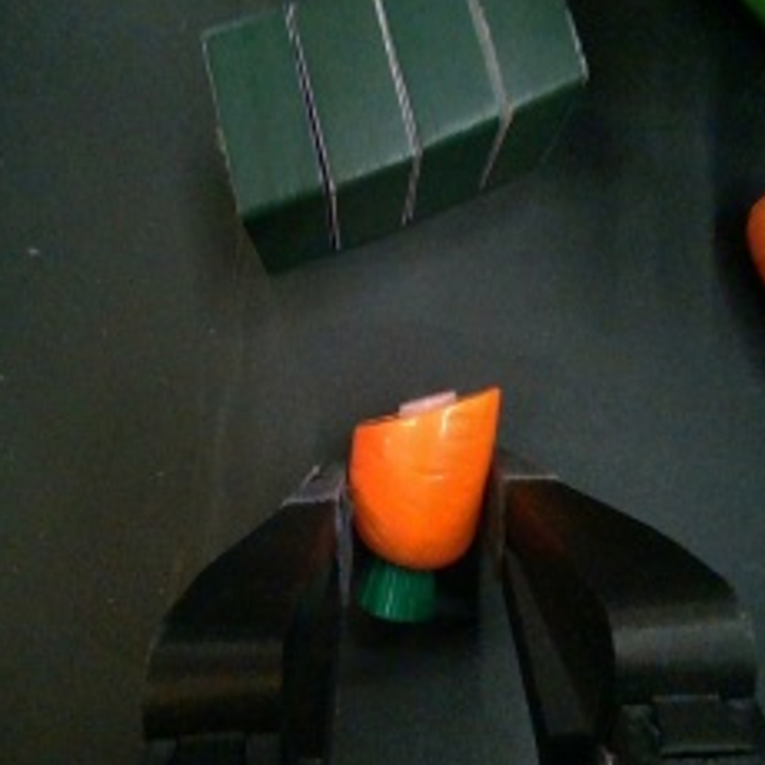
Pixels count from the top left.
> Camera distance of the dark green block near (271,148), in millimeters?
Around 130 mm
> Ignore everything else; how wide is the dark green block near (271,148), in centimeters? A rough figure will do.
Around 2 cm
